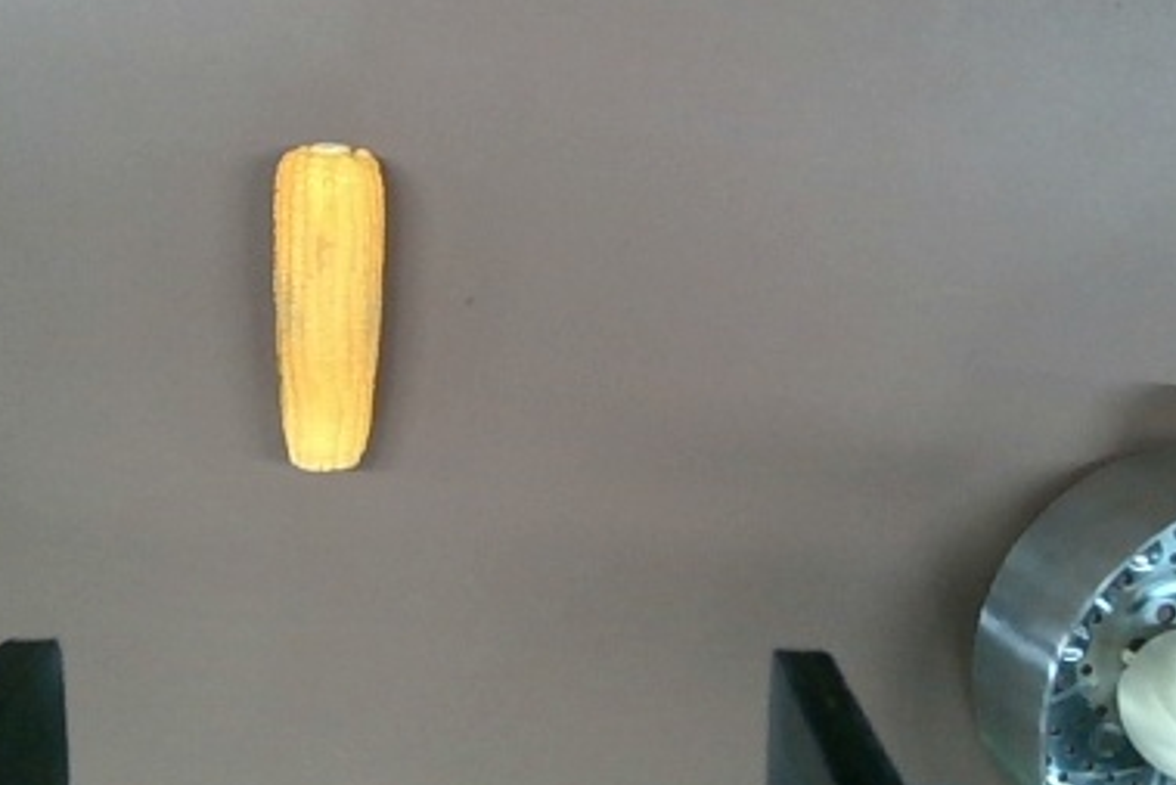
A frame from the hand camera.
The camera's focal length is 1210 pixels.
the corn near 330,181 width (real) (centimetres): 4.7
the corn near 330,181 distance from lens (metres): 0.548
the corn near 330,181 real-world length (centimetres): 15.5
